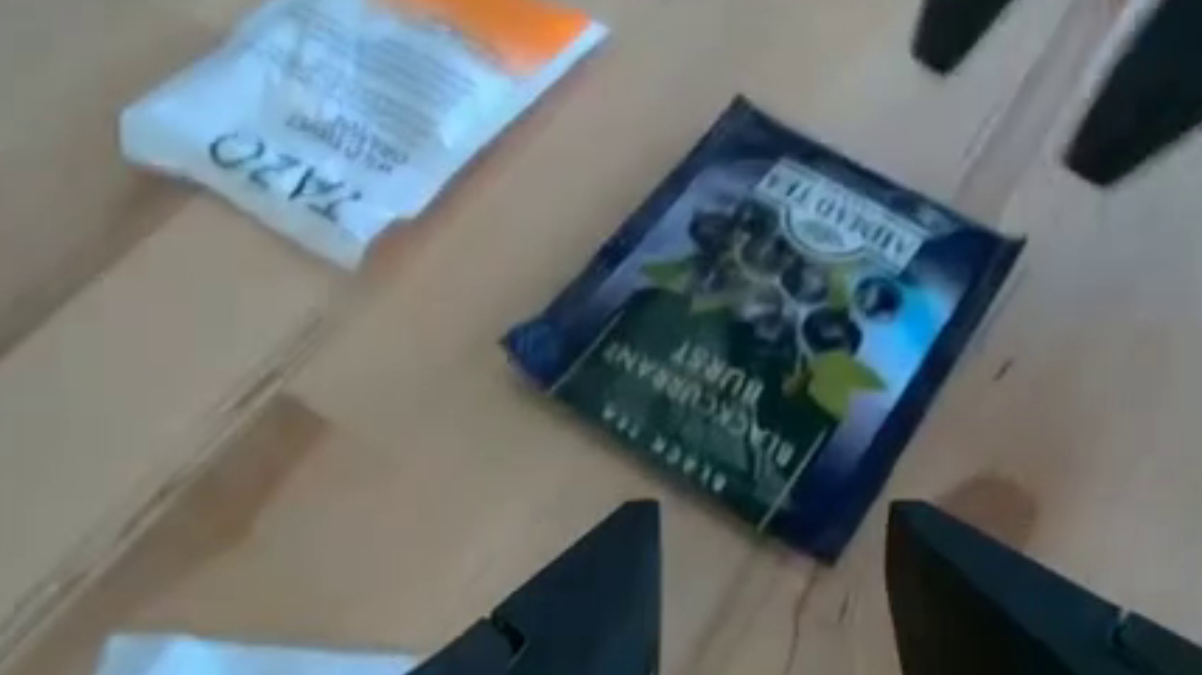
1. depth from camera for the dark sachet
15.8 cm
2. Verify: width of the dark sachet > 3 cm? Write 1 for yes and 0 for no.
1
